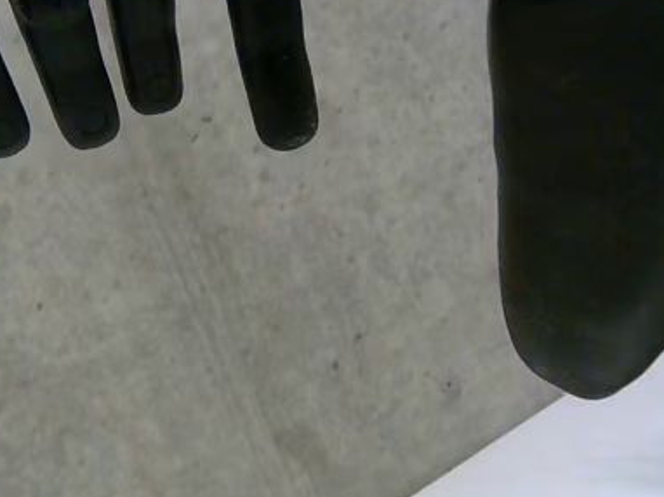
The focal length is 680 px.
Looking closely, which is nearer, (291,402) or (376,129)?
(291,402)

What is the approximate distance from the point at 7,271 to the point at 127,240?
0.351ft

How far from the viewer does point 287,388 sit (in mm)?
654

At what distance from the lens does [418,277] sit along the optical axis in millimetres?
742

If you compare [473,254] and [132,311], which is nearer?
[132,311]

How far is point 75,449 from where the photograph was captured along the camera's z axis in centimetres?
55.7

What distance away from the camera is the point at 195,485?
23.57 inches

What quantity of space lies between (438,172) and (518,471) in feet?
1.056

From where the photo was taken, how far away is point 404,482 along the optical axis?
695 millimetres

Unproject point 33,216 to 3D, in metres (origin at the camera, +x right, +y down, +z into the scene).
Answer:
(-0.259, -0.028, 0.570)

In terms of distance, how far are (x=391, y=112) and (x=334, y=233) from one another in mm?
158

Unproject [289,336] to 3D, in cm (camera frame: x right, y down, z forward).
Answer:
(-4.3, 8.6, 66.3)

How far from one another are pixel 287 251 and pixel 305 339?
89mm

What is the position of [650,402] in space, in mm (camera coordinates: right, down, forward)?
(319, 156, 719)

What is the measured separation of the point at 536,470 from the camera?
65.1 centimetres

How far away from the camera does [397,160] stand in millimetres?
752

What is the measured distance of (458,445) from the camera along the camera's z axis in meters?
0.730

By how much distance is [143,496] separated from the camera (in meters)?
0.576

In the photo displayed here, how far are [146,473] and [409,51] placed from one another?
52.7 cm

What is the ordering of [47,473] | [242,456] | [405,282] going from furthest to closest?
1. [405,282]
2. [242,456]
3. [47,473]

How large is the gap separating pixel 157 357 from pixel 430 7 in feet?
1.658

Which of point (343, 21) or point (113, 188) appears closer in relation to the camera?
point (113, 188)

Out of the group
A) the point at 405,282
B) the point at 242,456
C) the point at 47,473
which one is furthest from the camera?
the point at 405,282
